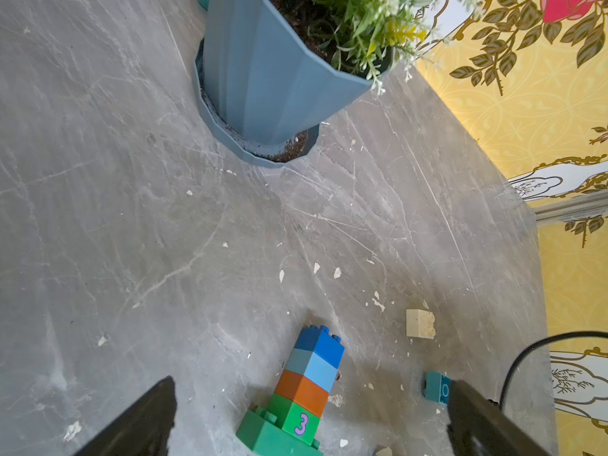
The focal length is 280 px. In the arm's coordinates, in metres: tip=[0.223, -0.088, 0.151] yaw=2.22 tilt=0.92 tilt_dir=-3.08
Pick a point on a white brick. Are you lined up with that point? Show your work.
White brick: pixel (420, 323)
Spot straight below the gripper: (195, 354)
Error right in the picture ≈ 0.265 m
Error up in the picture ≈ 0.017 m
Picture right, in the arm's axes = (cos(yaw), sin(yaw)) = (cos(2.22), sin(2.22)) = (-0.605, 0.797)
Picture up, in the arm's axes = (-sin(yaw), cos(yaw)) = (-0.797, -0.605)
Move = error right × picture right + error up × picture up = 0.265 × (-0.605, 0.797) + 0.017 × (-0.797, -0.605) = (-0.174, 0.201) m
Target = tip + move = (0.223, -0.088) + (-0.174, 0.201) = (0.049, 0.113) m
Distance to move = √((-0.174)² + 0.201²) = 0.266 m
Lined up (within 0.02 m)? 0.266 ≥ 0.02, so no
